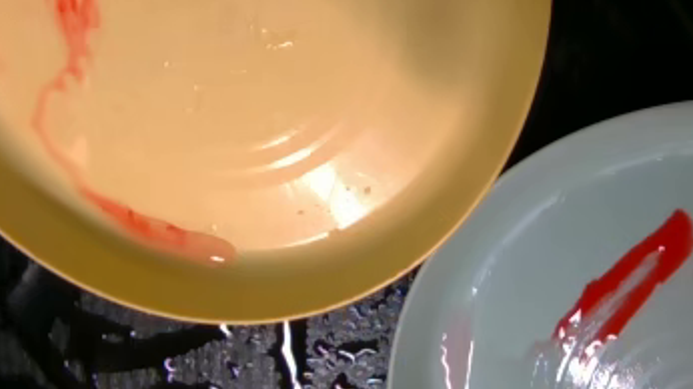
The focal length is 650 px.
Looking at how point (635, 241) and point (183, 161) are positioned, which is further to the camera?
point (183, 161)

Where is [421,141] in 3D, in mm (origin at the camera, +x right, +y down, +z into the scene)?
(22, -15, 185)

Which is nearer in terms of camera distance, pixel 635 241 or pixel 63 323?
pixel 635 241

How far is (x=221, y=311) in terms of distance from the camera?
20.2 cm

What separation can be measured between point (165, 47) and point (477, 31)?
89 millimetres

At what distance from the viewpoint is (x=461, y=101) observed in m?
0.176

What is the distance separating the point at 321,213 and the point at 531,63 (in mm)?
78

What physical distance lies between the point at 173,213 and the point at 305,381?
7.1cm

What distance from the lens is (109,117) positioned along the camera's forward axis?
20.2 centimetres

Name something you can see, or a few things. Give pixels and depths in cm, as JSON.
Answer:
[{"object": "yellow plate", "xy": [199, 43], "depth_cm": 18.9}]

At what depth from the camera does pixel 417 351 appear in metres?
0.195

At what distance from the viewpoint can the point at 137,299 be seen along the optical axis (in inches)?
8.06

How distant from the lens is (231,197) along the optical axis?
20.4cm

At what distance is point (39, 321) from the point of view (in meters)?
0.234

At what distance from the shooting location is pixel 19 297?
23.3cm

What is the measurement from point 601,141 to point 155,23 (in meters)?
0.127

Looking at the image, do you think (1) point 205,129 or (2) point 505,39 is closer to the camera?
(2) point 505,39

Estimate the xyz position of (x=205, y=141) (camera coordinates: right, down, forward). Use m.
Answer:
(-0.042, -0.016, 0.199)
